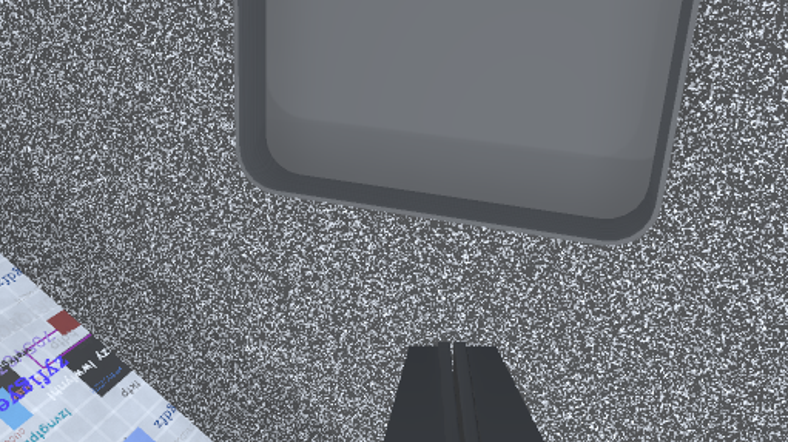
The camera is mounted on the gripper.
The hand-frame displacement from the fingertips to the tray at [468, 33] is 3.0cm to the right, 0.8cm up and 30.0cm forward.
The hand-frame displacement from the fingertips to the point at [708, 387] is 18.7cm to the right, 21.1cm down and 24.4cm forward.
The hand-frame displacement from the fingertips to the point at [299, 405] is 9.2cm to the left, 28.4cm down and 31.1cm forward.
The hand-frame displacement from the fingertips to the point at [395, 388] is 1.7cm to the left, 25.4cm down and 29.4cm forward.
